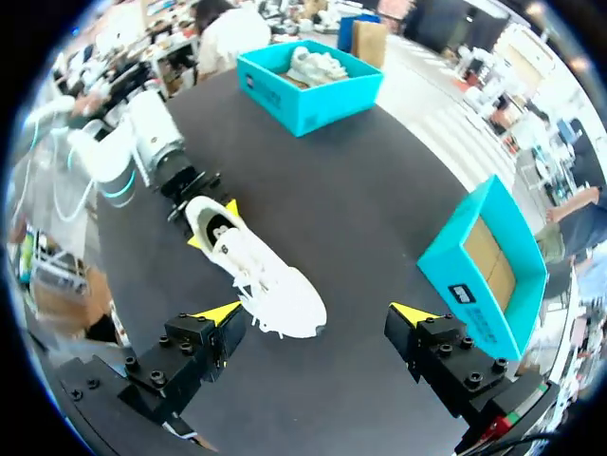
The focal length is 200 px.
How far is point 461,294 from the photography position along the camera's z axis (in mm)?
304

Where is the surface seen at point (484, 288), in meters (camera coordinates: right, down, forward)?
(0.287, 0.094, 0.245)

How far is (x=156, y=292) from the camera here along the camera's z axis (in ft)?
1.024

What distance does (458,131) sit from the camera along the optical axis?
1830 millimetres

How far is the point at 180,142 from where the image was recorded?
286 millimetres

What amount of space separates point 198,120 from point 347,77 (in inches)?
19.10

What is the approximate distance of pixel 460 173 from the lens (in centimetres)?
155.9

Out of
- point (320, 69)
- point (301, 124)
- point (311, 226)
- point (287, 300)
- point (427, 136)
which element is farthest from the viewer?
point (427, 136)

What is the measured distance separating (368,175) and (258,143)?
0.923ft

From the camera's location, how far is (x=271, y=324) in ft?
0.890

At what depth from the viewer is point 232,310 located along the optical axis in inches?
3.64

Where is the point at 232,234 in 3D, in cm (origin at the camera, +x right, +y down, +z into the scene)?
(-12.1, 0.1, 27.1)

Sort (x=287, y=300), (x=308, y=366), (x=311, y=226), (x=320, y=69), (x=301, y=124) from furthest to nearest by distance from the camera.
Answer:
1. (x=320, y=69)
2. (x=301, y=124)
3. (x=311, y=226)
4. (x=308, y=366)
5. (x=287, y=300)

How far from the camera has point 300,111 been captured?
0.385m

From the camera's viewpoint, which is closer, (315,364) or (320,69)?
(315,364)

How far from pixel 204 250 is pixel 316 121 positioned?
0.396m

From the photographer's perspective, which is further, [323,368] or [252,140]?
[252,140]

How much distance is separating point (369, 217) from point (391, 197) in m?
0.081

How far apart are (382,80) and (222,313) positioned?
2.111 ft

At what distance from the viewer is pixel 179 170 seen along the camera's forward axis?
0.788 feet

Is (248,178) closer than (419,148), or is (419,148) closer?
(248,178)

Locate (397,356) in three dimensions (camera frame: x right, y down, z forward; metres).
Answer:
(0.162, 0.246, 0.322)

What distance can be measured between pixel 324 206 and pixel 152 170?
0.360 meters
